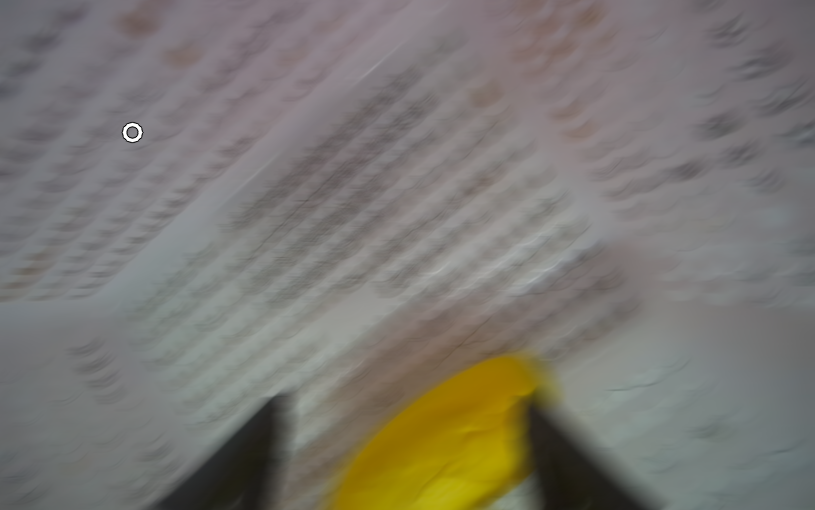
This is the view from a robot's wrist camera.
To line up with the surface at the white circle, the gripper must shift left.
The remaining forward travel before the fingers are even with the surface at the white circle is 2.5 inches.
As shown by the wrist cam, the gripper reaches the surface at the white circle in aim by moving up.
